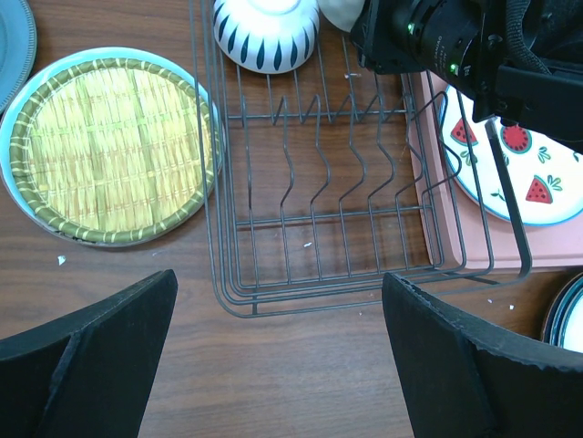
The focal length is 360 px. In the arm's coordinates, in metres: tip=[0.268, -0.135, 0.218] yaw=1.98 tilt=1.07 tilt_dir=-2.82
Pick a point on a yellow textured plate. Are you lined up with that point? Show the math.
Yellow textured plate: pixel (114, 147)
Going straight down, the gripper lands at: (254, 292)
Gap right in the image ≈ -0.137 m
Gap up in the image ≈ 0.134 m
Image right, in the arm's axes = (cos(yaw), sin(yaw)) = (cos(1.98), sin(1.98)) = (-0.398, 0.917)
Image up, in the arm's axes = (-sin(yaw), cos(yaw)) = (-0.917, -0.398)
Move = gap right × image right + gap up × image up = -0.137 × (-0.398, 0.917) + 0.134 × (-0.917, -0.398) = (-0.068, -0.179) m
Target = tip + move = (0.268, -0.135) + (-0.068, -0.179) = (0.200, -0.314) m
Length of the move = √((-0.068)² + (-0.179)²) = 0.191 m
Lined up (within 0.02 m)? 0.191 ≥ 0.02, so no
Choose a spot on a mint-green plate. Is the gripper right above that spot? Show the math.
Mint-green plate: pixel (15, 194)
Going straight down, the gripper lands at: (254, 292)
Gap right in the image ≈ -0.211 m
Gap up in the image ≈ 0.082 m
Image right, in the arm's axes = (cos(yaw), sin(yaw)) = (cos(1.98), sin(1.98)) = (-0.398, 0.917)
Image up, in the arm's axes = (-sin(yaw), cos(yaw)) = (-0.917, -0.398)
Move = gap right × image right + gap up × image up = -0.211 × (-0.398, 0.917) + 0.082 × (-0.917, -0.398) = (0.009, -0.226) m
Target = tip + move = (0.268, -0.135) + (0.009, -0.226) = (0.277, -0.361) m
Length of the move = √(0.009² + (-0.226)²) = 0.226 m
Lined up (within 0.02 m)? 0.226 ≥ 0.02, so no
